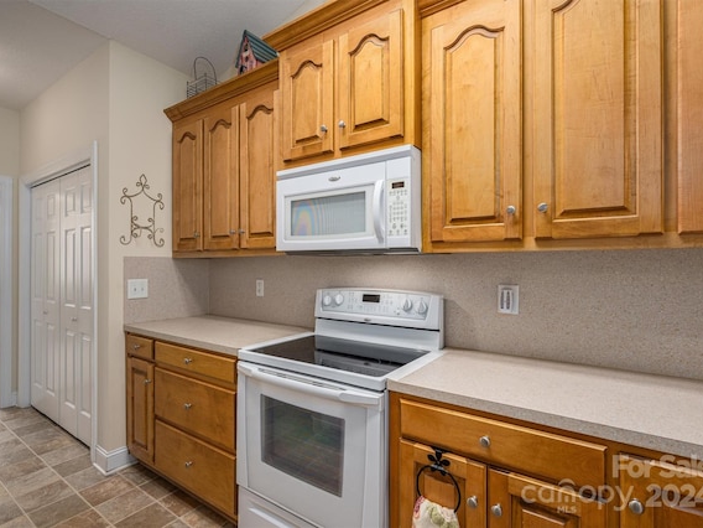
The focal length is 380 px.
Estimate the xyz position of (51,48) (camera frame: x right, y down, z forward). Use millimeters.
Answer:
(-1935, -1385, 2385)

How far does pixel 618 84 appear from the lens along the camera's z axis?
3.78 feet

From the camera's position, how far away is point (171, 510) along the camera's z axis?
192 cm

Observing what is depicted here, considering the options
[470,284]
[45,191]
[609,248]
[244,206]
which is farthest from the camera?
[45,191]

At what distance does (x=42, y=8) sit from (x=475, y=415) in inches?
115

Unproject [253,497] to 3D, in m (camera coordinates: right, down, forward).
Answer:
(-0.43, 1.01, 1.63)

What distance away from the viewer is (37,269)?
314cm

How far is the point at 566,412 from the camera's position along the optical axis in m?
1.01

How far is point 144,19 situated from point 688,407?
296cm

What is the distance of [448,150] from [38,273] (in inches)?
137

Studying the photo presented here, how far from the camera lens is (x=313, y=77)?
5.73ft

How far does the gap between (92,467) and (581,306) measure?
2856 millimetres

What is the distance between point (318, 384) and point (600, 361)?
106 cm

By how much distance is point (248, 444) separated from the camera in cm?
163

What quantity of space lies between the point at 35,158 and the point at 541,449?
395 cm

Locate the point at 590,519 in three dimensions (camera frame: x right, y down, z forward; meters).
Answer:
(0.60, 0.64, 0.96)

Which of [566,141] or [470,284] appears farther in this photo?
[470,284]

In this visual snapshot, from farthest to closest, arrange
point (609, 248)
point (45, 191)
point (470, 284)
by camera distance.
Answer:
point (45, 191)
point (470, 284)
point (609, 248)

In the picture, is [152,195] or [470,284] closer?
[470,284]

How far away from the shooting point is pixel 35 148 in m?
3.04

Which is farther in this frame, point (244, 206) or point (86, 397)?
point (86, 397)

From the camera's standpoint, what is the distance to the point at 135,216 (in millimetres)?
2387

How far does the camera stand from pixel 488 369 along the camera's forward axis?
54.6 inches
